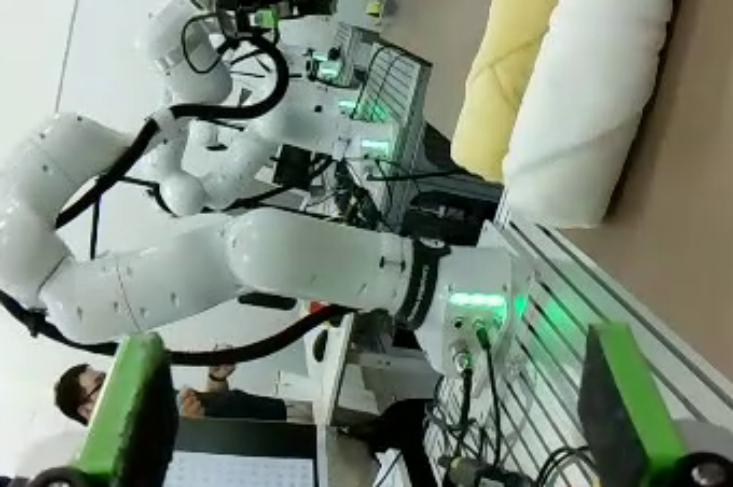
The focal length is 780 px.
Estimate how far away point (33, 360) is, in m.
4.055
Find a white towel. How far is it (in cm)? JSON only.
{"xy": [589, 91], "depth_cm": 51.1}
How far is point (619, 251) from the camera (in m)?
0.533
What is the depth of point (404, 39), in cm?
255.9
